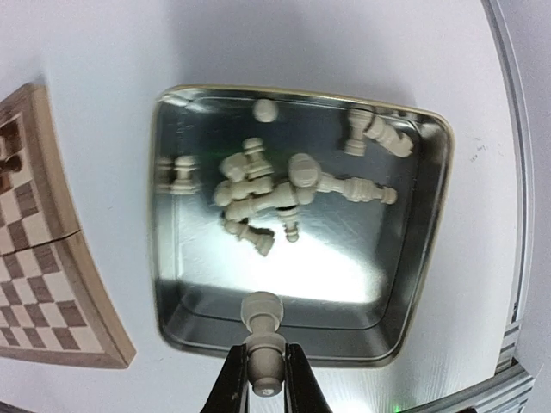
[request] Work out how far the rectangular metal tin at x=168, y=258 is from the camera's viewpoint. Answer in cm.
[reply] 21.4 cm
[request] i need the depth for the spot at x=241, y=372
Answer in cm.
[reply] 7.5 cm
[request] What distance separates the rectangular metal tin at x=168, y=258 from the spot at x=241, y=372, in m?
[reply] 0.155 m
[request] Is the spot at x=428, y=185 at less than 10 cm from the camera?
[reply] no
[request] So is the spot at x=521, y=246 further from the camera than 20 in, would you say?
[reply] no
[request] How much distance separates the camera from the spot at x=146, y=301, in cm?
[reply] 24.9 cm
